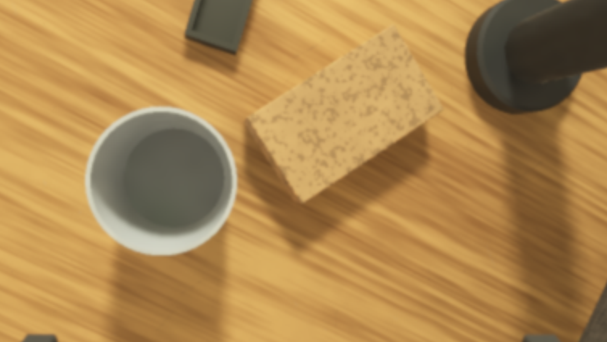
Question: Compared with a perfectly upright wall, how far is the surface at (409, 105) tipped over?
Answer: 90 degrees.

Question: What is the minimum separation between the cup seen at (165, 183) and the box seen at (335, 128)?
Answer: 2.6 cm.

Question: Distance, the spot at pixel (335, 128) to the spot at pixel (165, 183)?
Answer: 12.6 cm.

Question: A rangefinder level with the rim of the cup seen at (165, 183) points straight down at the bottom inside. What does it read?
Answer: 9.4 cm.

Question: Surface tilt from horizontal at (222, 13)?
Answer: 0 degrees.

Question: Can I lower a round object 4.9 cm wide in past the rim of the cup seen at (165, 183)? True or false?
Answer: True.

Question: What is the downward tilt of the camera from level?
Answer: 78 degrees.

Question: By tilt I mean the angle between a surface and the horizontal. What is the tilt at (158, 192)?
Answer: 0 degrees.

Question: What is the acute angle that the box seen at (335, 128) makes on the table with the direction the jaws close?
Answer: 32 degrees.

